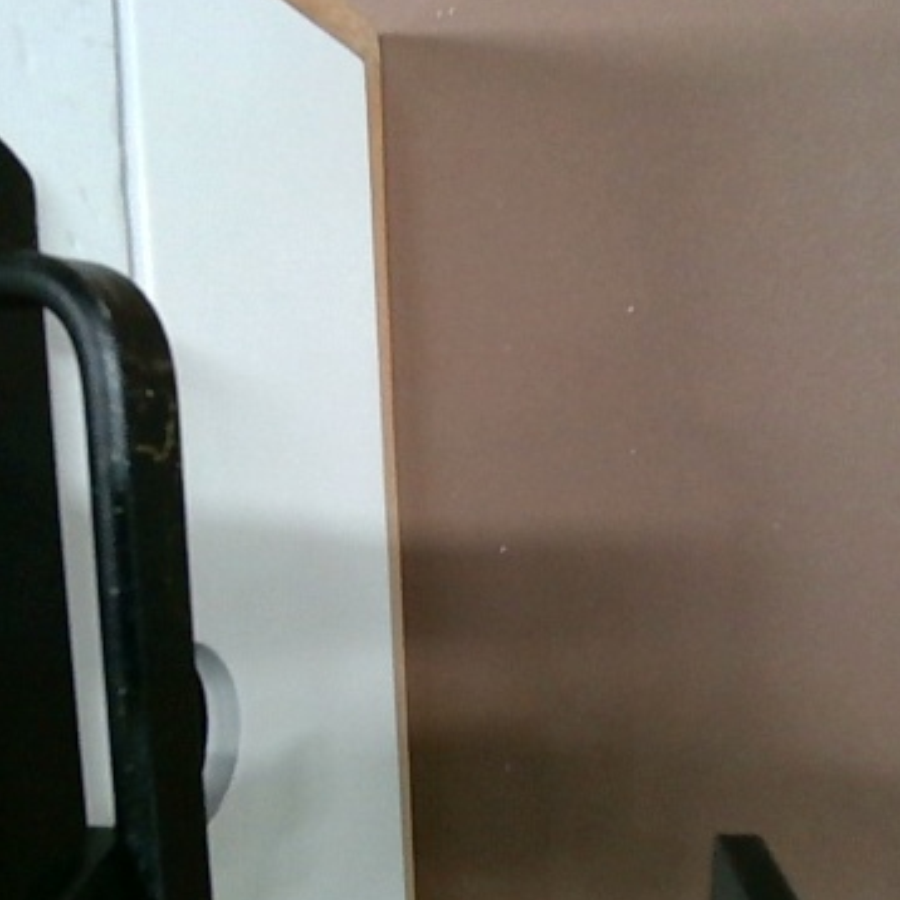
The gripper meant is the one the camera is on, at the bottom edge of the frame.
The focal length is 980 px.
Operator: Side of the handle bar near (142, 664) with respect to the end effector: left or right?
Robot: left
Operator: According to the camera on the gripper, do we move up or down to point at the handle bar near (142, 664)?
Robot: up
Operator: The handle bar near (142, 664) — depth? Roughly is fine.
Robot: 0.12 metres
